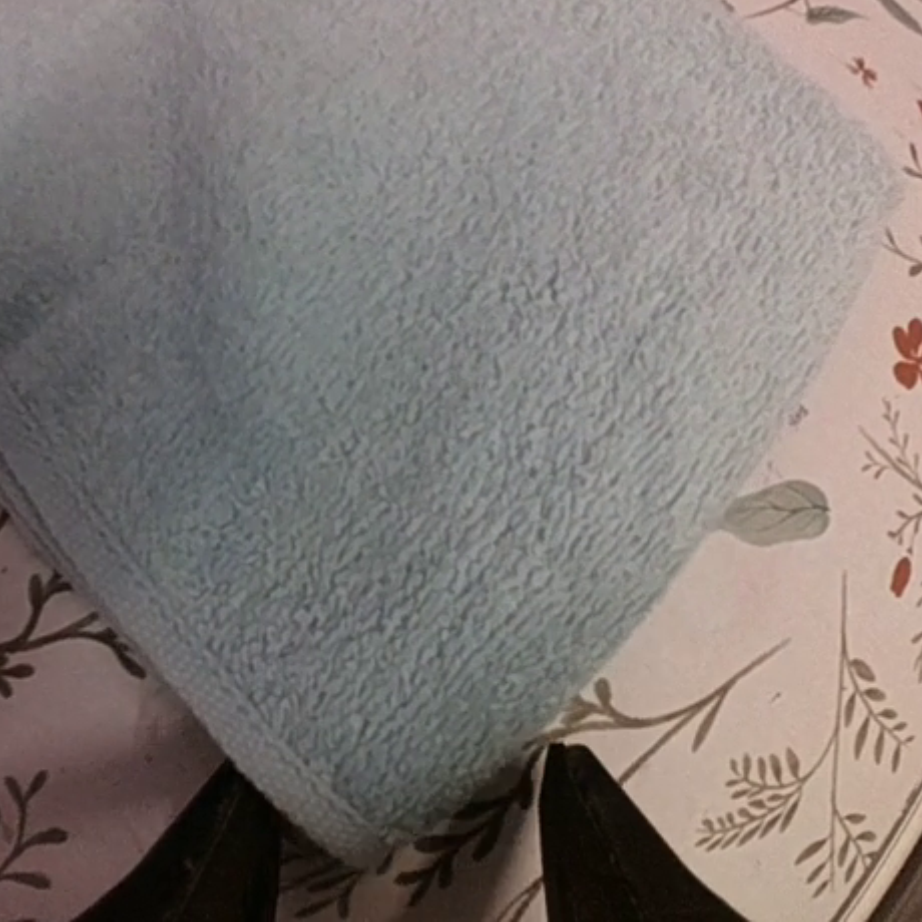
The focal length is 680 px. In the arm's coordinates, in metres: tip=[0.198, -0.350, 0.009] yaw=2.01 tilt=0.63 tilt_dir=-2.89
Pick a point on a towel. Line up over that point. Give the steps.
Towel: at (365, 309)
Going straight down, the gripper lands at: (413, 777)
Gap right in the picture ≈ -0.007 m
Gap up in the picture ≈ 0.071 m
Picture right, in the arm's axes = (cos(yaw), sin(yaw)) = (cos(2.01), sin(2.01)) = (-0.425, 0.905)
Picture up, in the arm's axes = (-sin(yaw), cos(yaw)) = (-0.905, -0.425)
Move = gap right × picture right + gap up × picture up = -0.007 × (-0.425, 0.905) + 0.071 × (-0.905, -0.425) = (-0.061, -0.037) m
New position = tip + move = (0.198, -0.350) + (-0.061, -0.037) = (0.137, -0.387) m
Distance to move = √((-0.061)² + (-0.037)²) = 0.071 m
Lined up before the move (within 0.02 m)? 0.071 ≥ 0.02, so no
